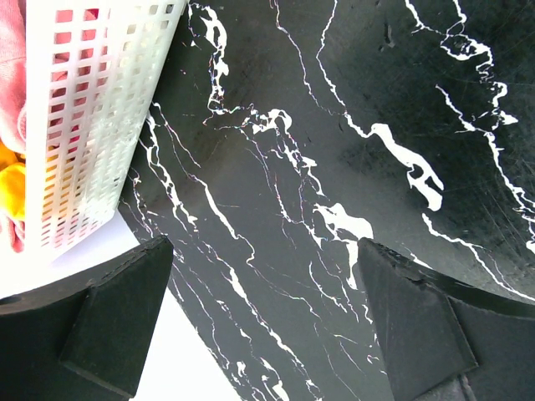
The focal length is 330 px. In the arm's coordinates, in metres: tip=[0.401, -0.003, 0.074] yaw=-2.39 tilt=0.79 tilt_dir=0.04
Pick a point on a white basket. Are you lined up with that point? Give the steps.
White basket: pixel (86, 116)
Going straight down, the gripper lands at: (329, 205)
Gap right in the picture ≈ -0.135 m
Gap up in the picture ≈ 0.047 m
Picture right, in the arm's axes = (cos(yaw), sin(yaw)) = (cos(-2.39), sin(-2.39)) = (-0.731, -0.683)
Picture up, in the arm's axes = (-sin(yaw), cos(yaw)) = (0.683, -0.731)
Move = gap right × picture right + gap up × picture up = -0.135 × (-0.731, -0.683) + 0.047 × (0.683, -0.731) = (0.131, 0.058) m
Goal = tip + move = (0.401, -0.003) + (0.131, 0.058) = (0.532, 0.055) m
Length of the move = √(0.131² + 0.058²) = 0.143 m
Lined up (within 0.02 m)? 0.143 ≥ 0.02, so no
